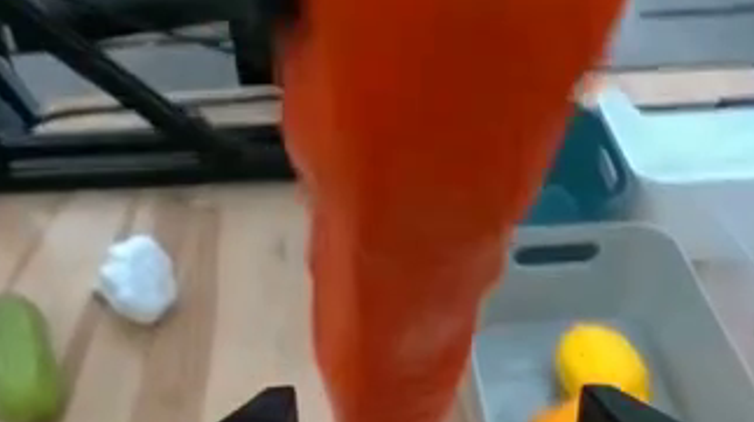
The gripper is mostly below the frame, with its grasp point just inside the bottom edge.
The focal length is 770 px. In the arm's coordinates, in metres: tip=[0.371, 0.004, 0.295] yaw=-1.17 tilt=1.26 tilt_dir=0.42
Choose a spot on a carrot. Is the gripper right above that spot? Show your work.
Carrot: pixel (447, 127)
Going straight down, the gripper lands at: (440, 420)
Offset right in the image ~ -0.001 m
Offset up in the image ~ 0.001 m
Image right, in the arm's axes = (cos(yaw), sin(yaw)) = (cos(-1.17), sin(-1.17)) = (0.390, -0.921)
Image up, in the arm's axes = (-sin(yaw), cos(yaw)) = (0.921, 0.390)
Move = offset right * image right + offset up * image up = -0.001 * (0.390, -0.921) + 0.001 * (0.921, 0.390) = (0.001, 0.001) m
New position = tip + move = (0.371, 0.004) + (0.001, 0.001) = (0.372, 0.005) m
Length of the move = sqrt(0.001**2 + 0.001**2) = 0.001 m
Lined up (within 0.02 m)? 0.001 < 0.02, so yes
